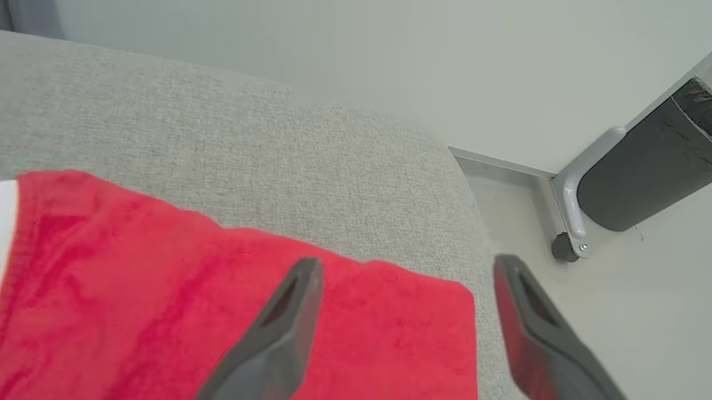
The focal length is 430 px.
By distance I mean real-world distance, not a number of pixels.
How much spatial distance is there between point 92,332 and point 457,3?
0.635m

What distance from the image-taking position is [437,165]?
0.365 metres

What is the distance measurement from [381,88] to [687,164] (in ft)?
2.121

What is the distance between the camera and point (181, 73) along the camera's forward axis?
31.2 centimetres

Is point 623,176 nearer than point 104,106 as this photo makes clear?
No

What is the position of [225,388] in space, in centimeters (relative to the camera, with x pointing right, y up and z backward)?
(-2.1, -3.0, -6.9)

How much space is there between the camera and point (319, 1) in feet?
2.044

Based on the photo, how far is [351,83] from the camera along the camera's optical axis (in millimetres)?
744

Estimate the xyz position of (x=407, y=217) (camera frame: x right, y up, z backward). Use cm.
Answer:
(3.7, -1.3, -31.1)

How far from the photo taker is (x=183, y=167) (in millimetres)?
264

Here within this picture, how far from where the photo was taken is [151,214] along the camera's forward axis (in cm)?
17.3

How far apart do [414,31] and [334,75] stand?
0.147 meters

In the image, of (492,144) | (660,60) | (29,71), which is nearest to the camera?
(29,71)

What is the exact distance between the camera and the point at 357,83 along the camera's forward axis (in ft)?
2.445

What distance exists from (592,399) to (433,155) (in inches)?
12.47

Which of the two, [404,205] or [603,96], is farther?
[603,96]

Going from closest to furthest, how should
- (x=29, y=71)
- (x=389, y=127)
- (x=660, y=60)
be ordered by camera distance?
(x=29, y=71) → (x=389, y=127) → (x=660, y=60)

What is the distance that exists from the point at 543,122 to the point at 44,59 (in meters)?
0.795

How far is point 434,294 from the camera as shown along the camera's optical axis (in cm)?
19.7

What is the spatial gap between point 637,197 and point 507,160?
313 millimetres

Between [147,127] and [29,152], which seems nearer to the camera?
[29,152]

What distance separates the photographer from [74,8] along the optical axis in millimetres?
610

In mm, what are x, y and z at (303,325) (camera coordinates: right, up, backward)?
(-11, -26, -89)
